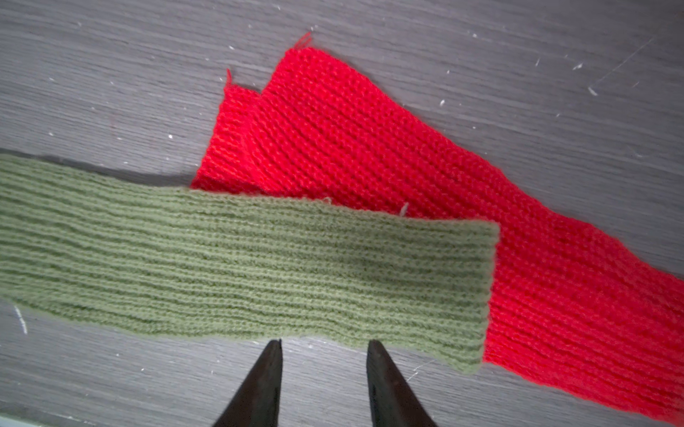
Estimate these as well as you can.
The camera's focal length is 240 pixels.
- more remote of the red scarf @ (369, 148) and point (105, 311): Point (105, 311).
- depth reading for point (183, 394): 19.0 cm.
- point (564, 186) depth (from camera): 15.5 cm.
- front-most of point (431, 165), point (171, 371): Point (431, 165).
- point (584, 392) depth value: 16.8 cm.
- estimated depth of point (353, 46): 14.8 cm.
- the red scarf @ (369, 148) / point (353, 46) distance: 6.0 cm.
